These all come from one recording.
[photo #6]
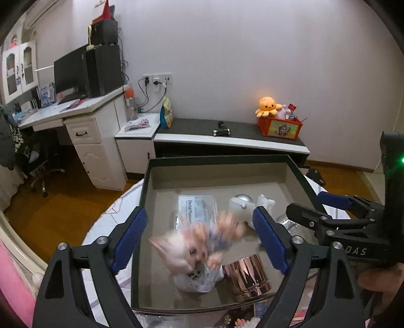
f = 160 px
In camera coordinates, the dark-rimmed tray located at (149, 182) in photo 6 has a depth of 24.8 centimetres.
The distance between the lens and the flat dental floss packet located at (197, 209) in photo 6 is 21.6 centimetres.
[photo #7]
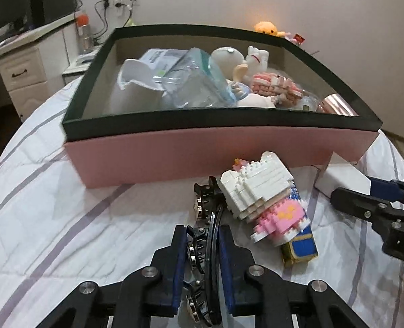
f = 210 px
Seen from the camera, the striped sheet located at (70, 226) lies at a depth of 11.1 centimetres.
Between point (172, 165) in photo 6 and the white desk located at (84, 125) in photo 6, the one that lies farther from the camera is the white desk located at (84, 125) in photo 6.
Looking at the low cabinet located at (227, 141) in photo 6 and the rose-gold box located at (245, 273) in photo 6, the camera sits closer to the rose-gold box.
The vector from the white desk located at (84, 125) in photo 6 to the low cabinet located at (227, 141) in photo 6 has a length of 94.4 centimetres.
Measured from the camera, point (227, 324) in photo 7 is 8.6 centimetres away.
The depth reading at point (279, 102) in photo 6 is 111.9 centimetres.
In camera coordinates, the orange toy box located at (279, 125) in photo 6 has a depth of 103.4 centimetres.
